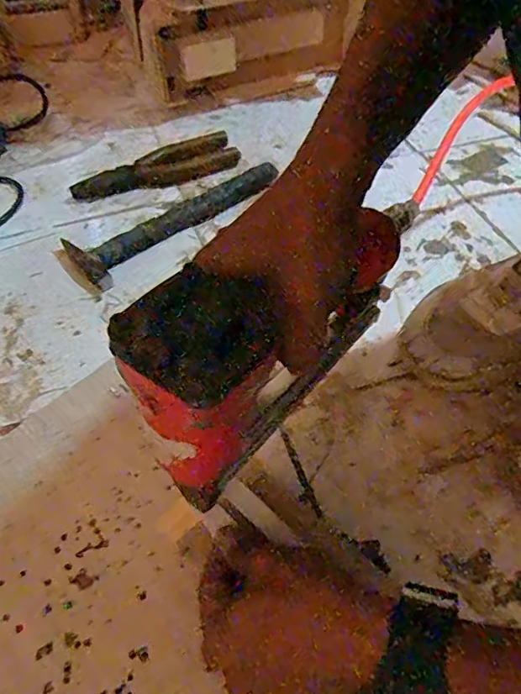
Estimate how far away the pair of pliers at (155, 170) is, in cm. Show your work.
Edge pixels: (74, 199), (236, 147)
Real size parallel to the image plane ≈ 19.9 cm
Size in the image = √((236 − 74)² + (199 − 147)²) = 170 px
Focal length ≈ 530 px
Depth = focal length × real size ÷ size in the image = 530 × 19.9 ÷ 170 = 62.0 cm
